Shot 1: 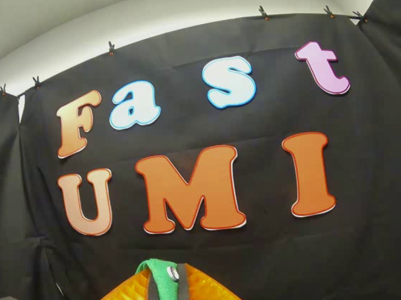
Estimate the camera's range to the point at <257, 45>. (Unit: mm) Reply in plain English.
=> 900 millimetres from the camera.
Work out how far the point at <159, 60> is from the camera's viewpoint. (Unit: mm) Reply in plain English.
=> Around 964 millimetres.
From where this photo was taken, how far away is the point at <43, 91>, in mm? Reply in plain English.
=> Its depth is about 1076 millimetres.
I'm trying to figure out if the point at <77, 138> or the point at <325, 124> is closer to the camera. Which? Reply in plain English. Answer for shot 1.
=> That would be the point at <325, 124>.
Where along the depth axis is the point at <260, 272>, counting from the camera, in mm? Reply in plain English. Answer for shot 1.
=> Somewhere near 663 millimetres.
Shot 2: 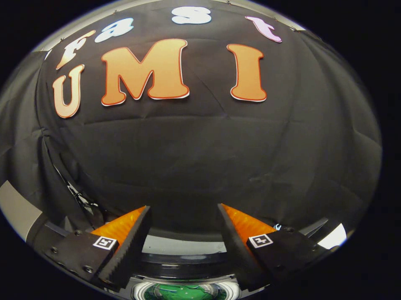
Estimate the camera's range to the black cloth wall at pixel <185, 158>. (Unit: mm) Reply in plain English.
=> About 560 millimetres.
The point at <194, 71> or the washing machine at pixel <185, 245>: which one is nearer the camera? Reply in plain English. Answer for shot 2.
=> The point at <194, 71> is in front.
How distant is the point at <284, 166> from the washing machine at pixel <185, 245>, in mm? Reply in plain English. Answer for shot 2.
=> They're about 825 millimetres apart.
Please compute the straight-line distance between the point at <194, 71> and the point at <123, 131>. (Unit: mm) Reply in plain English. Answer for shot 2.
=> Estimated: 404 millimetres.
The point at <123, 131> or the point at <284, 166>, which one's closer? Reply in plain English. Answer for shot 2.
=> Looks like the point at <123, 131>.
